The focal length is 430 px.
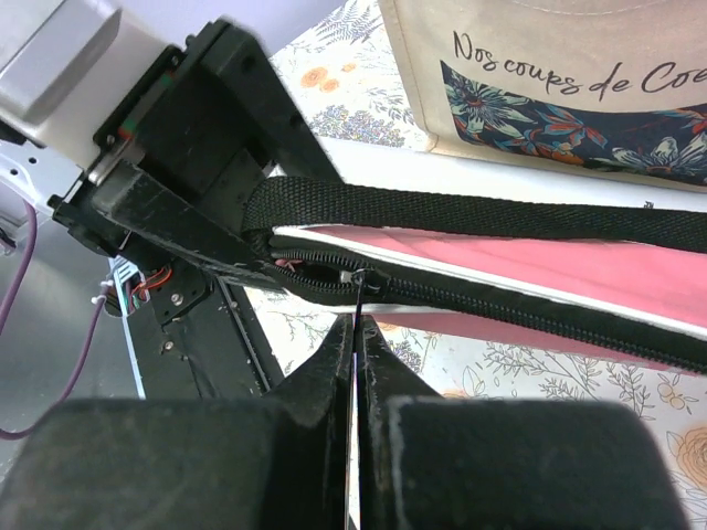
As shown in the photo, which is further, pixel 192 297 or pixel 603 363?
pixel 192 297

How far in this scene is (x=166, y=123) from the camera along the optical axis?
0.513 ft

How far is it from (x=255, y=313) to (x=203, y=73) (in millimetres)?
329

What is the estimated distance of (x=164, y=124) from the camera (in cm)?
15.6

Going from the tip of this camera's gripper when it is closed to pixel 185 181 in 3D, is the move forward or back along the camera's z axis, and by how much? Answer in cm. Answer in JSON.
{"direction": "forward", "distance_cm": 2.1}

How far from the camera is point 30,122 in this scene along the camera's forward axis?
0.404 feet

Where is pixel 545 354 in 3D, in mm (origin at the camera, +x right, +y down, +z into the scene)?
(148, 67, 340)

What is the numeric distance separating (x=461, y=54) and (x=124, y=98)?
22.7cm

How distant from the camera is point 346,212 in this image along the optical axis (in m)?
0.146

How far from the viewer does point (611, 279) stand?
12.9 cm

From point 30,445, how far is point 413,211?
12.9 centimetres

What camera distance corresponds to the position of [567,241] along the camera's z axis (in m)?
0.142

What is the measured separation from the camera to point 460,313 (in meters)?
0.136

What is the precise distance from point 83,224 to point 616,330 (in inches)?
18.13

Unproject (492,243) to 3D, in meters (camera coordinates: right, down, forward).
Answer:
(0.044, -0.009, 0.142)

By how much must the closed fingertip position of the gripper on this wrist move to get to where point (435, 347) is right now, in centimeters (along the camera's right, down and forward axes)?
(6.9, 4.8, 22.6)

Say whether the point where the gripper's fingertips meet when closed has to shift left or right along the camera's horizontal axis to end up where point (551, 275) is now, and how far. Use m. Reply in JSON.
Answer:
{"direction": "right", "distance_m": 0.060}

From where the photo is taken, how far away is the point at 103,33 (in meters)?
0.125

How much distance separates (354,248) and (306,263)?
19 mm

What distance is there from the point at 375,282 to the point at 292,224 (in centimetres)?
3.6

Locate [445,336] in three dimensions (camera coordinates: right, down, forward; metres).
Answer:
(0.076, 0.058, 0.376)

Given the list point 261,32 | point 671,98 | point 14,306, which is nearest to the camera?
point 671,98

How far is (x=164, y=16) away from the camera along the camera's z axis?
0.631 meters

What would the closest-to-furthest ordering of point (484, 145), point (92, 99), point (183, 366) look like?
point (92, 99) < point (484, 145) < point (183, 366)

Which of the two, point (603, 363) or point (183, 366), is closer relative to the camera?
point (603, 363)

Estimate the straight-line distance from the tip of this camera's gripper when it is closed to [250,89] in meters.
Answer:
0.098

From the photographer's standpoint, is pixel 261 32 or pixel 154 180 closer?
pixel 154 180
